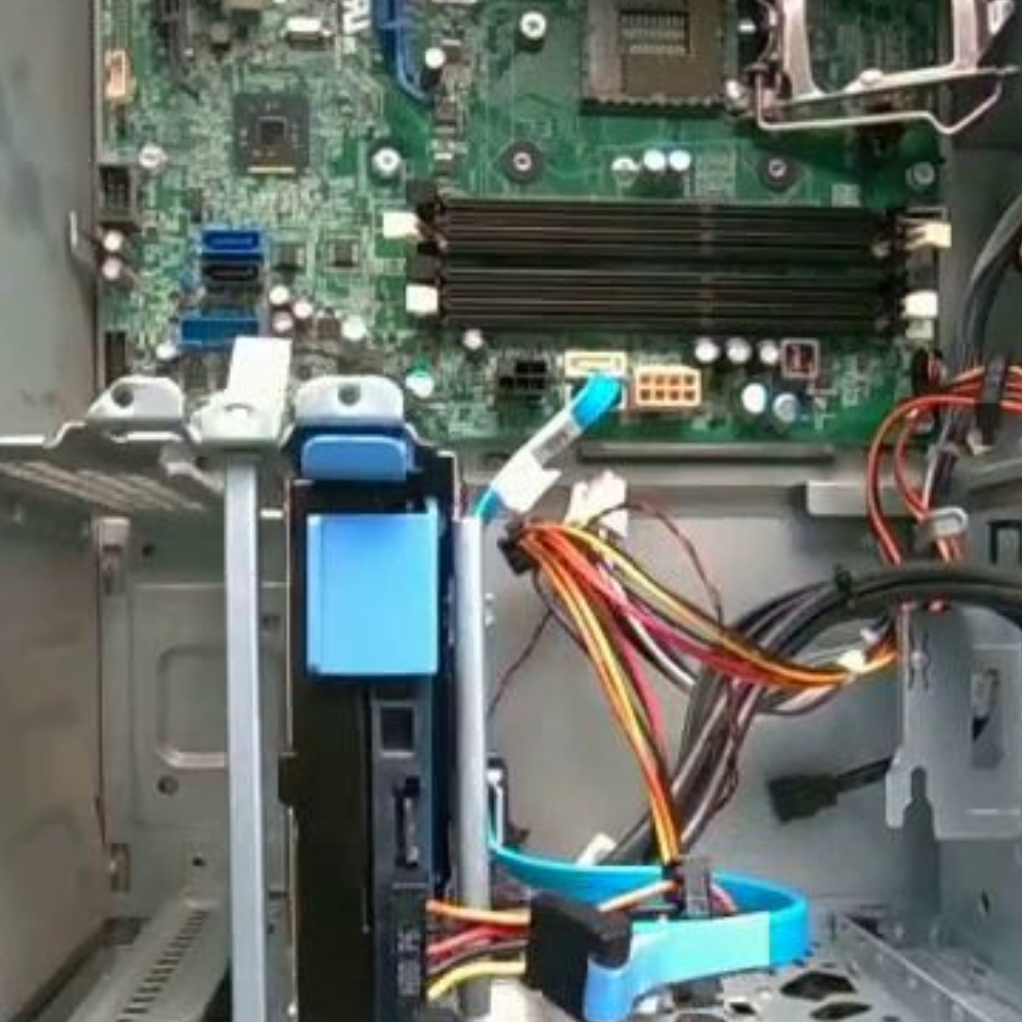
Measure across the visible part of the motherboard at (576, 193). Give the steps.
Real size ≈ 24.4 cm
Edge pixels: (100, 193), (935, 193)
Size in the image = 935 - 100 = 835 px
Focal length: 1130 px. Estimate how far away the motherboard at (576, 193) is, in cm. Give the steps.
Depth = focal length * real size / size in the image = 1130 * 24.4 / 835 = 33.0 cm
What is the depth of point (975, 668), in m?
0.30
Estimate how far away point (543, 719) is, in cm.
34.7
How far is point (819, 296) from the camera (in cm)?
32.9
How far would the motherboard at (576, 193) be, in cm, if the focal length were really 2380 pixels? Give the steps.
Depth = focal length * real size / size in the image = 2380 * 24.4 / 835 = 69.5 cm
